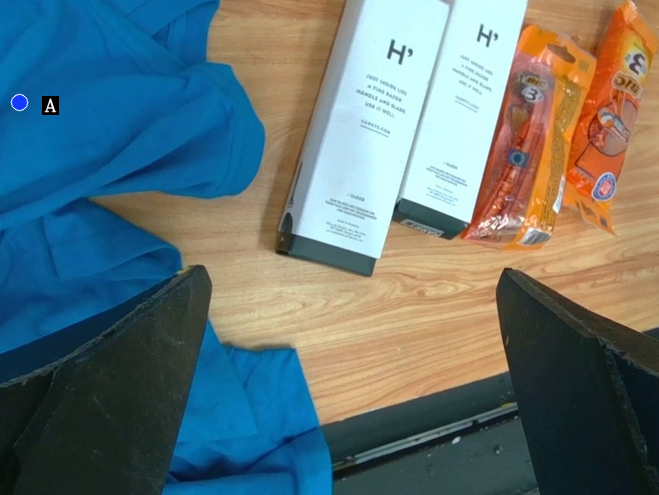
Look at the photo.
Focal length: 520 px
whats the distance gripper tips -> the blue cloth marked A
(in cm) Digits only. 18.0
